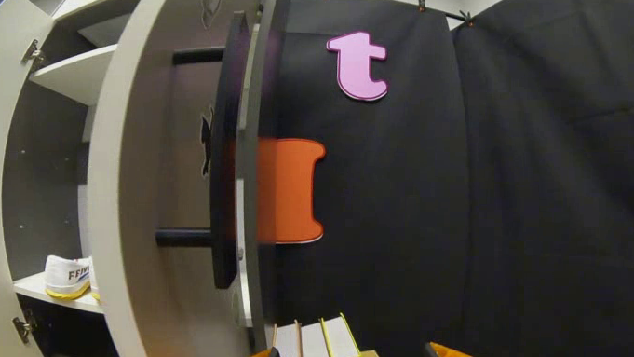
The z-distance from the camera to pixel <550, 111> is 60.9 cm.
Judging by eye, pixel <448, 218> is 80.0 cm from the camera.
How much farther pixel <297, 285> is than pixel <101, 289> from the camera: 63.9 cm.
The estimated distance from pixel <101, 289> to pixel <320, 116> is 76.6 cm.
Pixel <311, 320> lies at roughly 71.1 cm from the camera.
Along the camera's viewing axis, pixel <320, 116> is 80.5 cm out.
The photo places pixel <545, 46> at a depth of 60.6 cm.
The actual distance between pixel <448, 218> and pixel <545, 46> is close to 69.6 cm.
